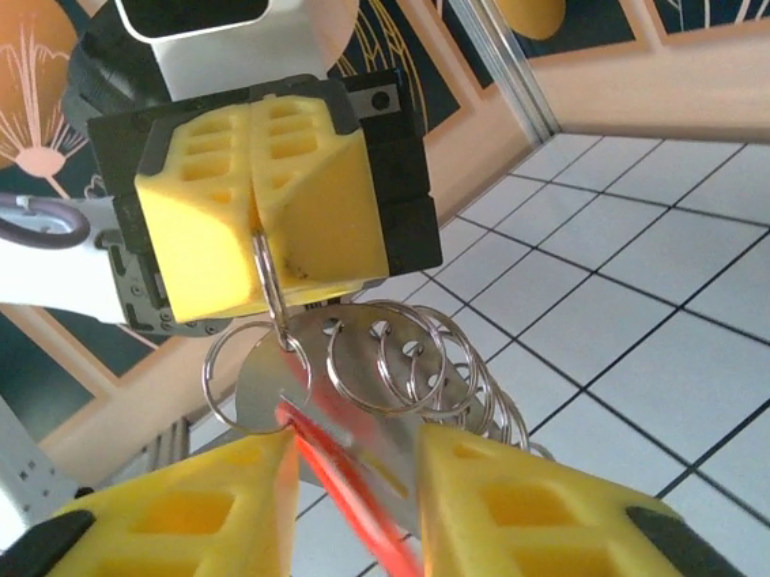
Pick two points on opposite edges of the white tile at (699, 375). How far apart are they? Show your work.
True size ≈ 9.3 cm
Edges: (641, 425), (743, 338)
Size in the image = √((743 − 641)² + (425 − 338)²) = 134 px
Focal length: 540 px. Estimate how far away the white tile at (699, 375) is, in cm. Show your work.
Distance = focal length × true size ÷ size in the image = 540 × 9.3 ÷ 134 = 37.5 cm
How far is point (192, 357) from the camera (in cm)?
81.4
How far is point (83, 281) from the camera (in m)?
0.277
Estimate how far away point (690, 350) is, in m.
0.384
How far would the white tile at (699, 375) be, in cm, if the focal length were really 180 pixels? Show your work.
Distance = focal length × true size ÷ size in the image = 180 × 9.3 ÷ 134 = 12.5 cm
